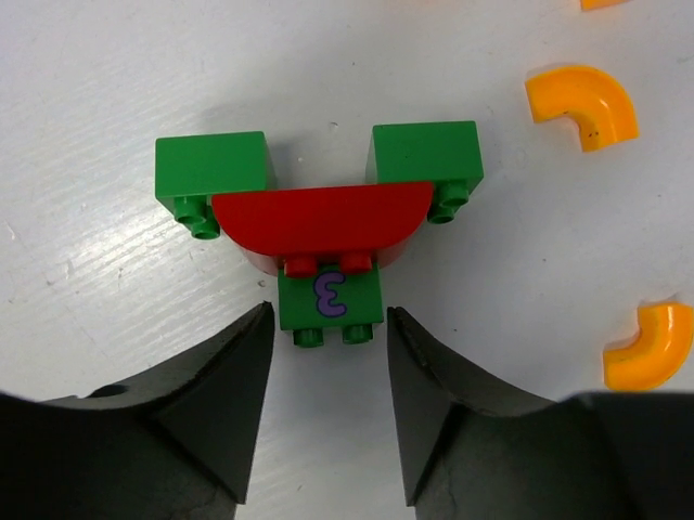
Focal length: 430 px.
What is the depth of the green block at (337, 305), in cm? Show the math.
Actual size ≈ 3.1 cm
Endpoints: (280, 309), (380, 302)
Size in the image = √((380 - 280)² + (309 - 302)²) = 100 px
Distance from the camera = focal length · actual size / size in the image = 430 · 3.1 / 100 = 13.3 cm
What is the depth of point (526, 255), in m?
0.164
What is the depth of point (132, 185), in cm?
15.3
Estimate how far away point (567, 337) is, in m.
0.170
